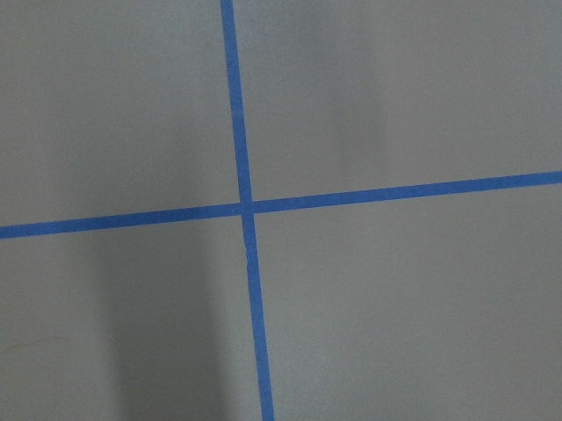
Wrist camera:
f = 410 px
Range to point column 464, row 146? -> 32.8 cm
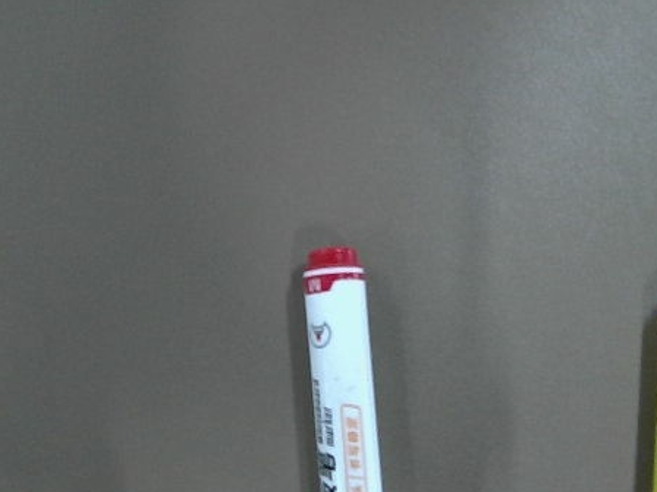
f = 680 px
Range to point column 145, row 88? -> 18.9 cm
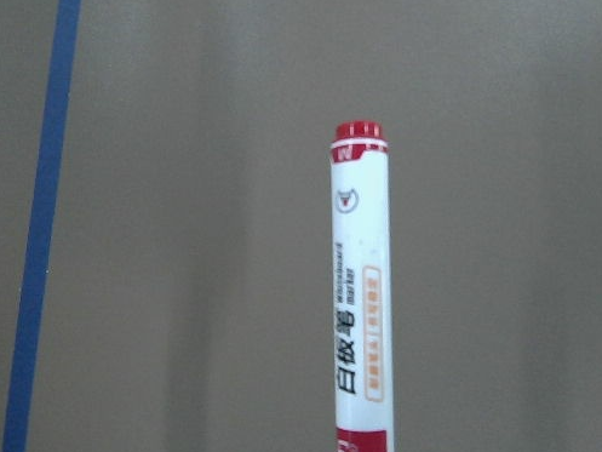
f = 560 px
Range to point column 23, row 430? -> 25.1 cm
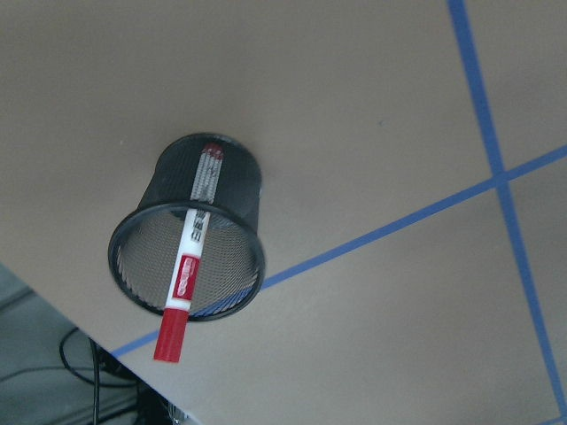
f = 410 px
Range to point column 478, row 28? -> 27.1 cm
